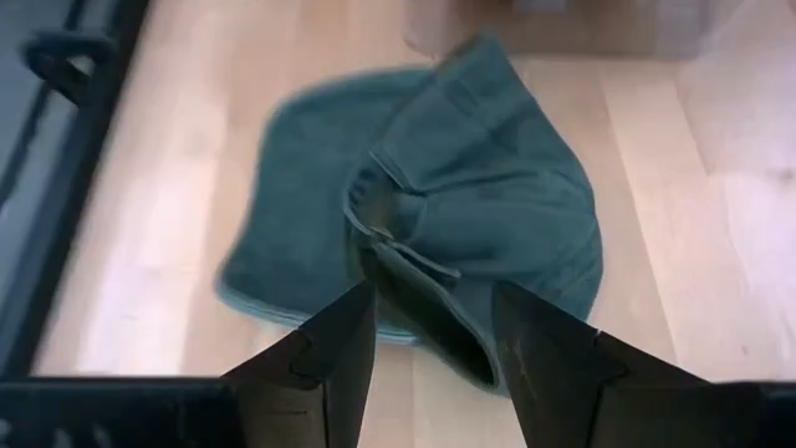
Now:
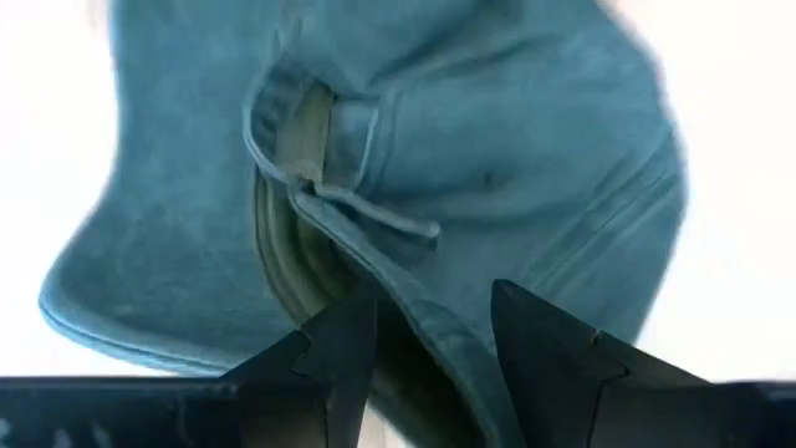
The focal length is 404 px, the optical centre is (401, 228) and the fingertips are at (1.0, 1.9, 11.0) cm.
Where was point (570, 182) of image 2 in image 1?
[536, 258]
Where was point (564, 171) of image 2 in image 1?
[532, 251]
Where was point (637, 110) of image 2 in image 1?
[576, 219]
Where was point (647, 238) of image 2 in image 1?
[581, 293]
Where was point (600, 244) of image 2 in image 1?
[554, 295]
